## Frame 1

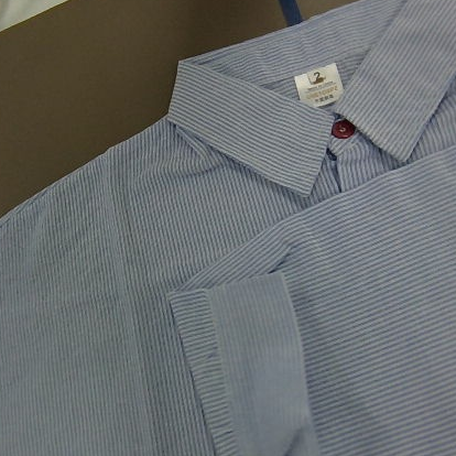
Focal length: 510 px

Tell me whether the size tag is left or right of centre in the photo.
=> right
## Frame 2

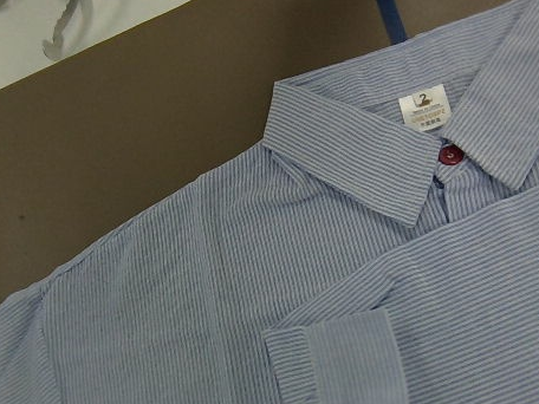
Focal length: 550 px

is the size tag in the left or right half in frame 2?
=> right
